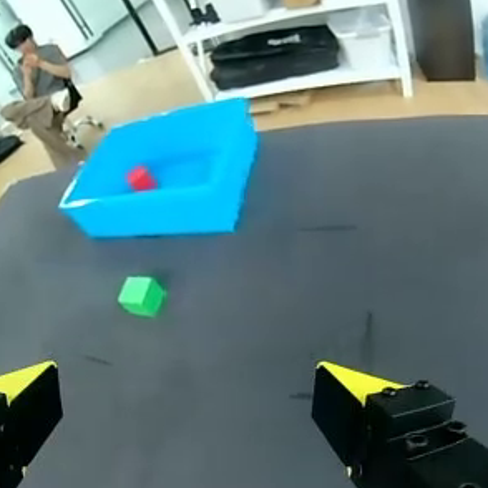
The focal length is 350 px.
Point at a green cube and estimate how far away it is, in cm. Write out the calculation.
Position in the image: (141, 299)
Edge pixels: (118, 297), (165, 297)
Size in the image = 165 - 118 = 47 px
Physical size ≈ 4.7 cm
Depth = focal length · physical size / size in the image = 350 · 4.7 / 47 = 35.0 cm
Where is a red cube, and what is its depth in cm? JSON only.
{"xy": [141, 180], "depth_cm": 46.3}
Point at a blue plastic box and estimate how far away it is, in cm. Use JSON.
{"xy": [196, 150], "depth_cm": 49.1}
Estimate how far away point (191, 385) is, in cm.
28.7
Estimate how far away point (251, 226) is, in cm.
37.3
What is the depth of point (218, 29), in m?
1.488
